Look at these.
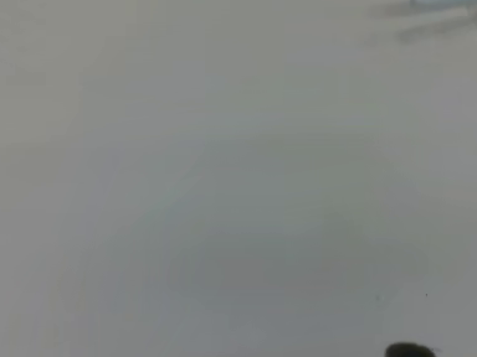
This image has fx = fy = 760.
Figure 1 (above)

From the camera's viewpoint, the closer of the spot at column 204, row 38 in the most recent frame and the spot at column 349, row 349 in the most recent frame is the spot at column 349, row 349 in the most recent frame.
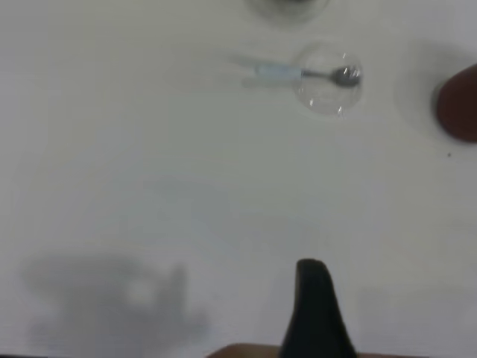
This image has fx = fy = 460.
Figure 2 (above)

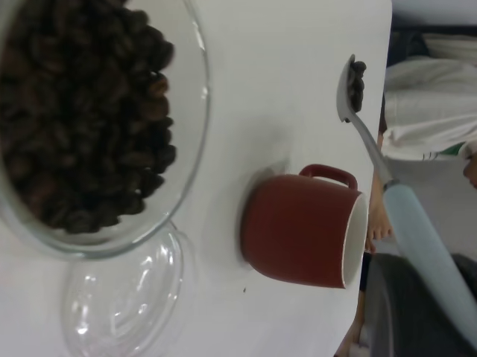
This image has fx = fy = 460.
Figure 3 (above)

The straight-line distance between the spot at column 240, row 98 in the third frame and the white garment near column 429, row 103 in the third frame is 0.825 m.
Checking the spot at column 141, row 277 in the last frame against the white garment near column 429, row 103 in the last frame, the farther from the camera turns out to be the white garment near column 429, row 103 in the last frame.
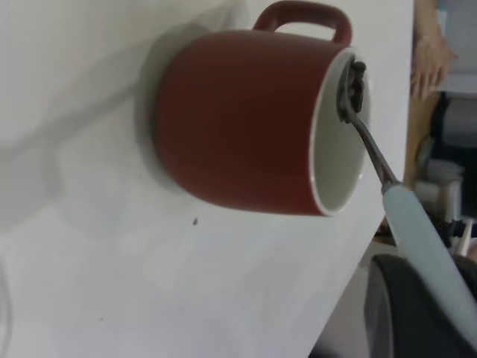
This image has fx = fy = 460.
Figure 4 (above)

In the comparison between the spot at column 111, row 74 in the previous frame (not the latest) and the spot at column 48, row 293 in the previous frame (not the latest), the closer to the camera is the spot at column 111, row 74 in the previous frame (not the latest).
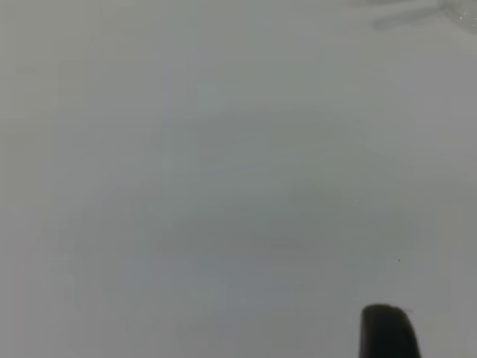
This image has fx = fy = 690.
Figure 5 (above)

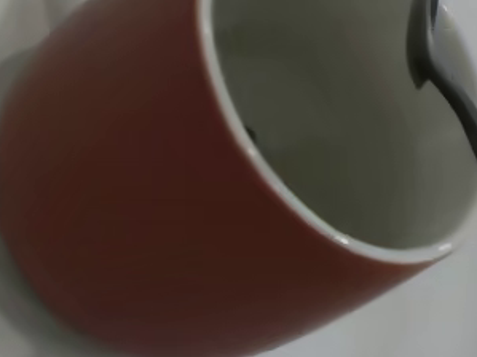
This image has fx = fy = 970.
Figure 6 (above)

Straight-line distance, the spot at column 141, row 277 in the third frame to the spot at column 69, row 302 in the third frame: 0.054 m.
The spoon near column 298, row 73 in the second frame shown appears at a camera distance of 0.528 m.
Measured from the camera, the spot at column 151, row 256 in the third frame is 0.281 m away.
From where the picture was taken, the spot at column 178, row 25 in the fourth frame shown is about 0.241 m away.
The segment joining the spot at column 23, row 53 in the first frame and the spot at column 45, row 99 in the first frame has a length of 0.048 m.
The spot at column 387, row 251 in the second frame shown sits 0.514 m from the camera.
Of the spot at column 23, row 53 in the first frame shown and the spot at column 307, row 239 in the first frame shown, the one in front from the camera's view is the spot at column 307, row 239 in the first frame shown.
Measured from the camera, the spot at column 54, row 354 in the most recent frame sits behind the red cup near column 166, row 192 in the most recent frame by 0.045 m.
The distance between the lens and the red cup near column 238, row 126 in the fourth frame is 0.198 m.
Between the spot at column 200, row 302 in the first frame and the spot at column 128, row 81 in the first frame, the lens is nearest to the spot at column 200, row 302 in the first frame.
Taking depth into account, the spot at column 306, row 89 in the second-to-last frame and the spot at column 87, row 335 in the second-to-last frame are 0.247 m apart.
